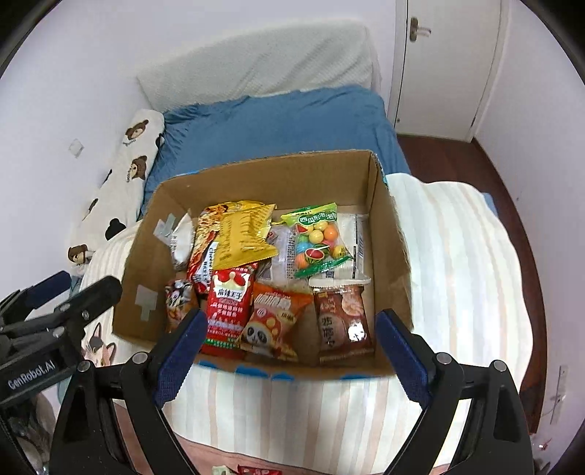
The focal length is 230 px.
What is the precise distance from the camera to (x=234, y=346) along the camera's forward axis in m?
0.27

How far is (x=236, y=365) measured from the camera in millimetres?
169

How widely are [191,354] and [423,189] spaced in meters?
0.38

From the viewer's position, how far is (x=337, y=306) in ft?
0.88

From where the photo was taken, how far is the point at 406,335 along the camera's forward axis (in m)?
0.08

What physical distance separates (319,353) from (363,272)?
4.69 inches

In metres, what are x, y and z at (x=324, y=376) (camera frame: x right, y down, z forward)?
(0.025, 0.099, 0.152)

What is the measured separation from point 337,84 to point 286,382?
151.7cm

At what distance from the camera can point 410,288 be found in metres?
0.17

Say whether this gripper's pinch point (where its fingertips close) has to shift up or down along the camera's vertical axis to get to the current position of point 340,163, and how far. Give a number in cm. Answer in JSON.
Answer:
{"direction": "up", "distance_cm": 14.5}

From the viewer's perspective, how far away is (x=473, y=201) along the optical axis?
29.2 cm

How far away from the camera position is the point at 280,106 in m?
1.09

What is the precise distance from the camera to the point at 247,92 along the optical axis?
119.6 cm

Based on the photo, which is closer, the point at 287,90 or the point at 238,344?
the point at 238,344

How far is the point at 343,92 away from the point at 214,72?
2.685 ft

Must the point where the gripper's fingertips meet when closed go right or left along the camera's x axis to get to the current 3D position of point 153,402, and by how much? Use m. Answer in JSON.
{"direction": "left", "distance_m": 0.045}

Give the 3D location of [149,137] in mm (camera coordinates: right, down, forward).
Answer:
(-817, -639, 1001)

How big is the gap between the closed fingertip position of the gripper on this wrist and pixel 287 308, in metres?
0.13

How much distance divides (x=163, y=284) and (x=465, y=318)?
452mm

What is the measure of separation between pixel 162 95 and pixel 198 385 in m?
1.72

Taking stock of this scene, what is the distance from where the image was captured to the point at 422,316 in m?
0.24

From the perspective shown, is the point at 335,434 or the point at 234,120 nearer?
the point at 335,434

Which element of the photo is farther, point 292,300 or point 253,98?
point 253,98

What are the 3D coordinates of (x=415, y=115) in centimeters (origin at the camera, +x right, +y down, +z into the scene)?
(98.7, -104.7, 136.0)

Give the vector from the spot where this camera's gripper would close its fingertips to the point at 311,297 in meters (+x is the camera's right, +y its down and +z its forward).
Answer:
(0.024, 0.024, 0.140)
